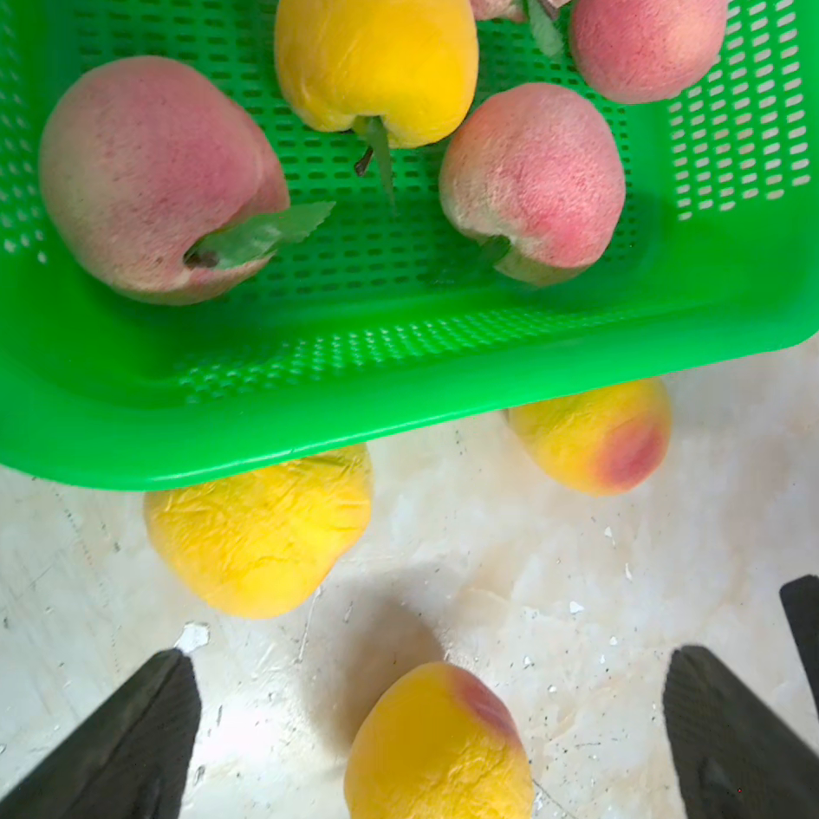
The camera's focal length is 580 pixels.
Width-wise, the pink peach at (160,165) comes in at 0.06 m.
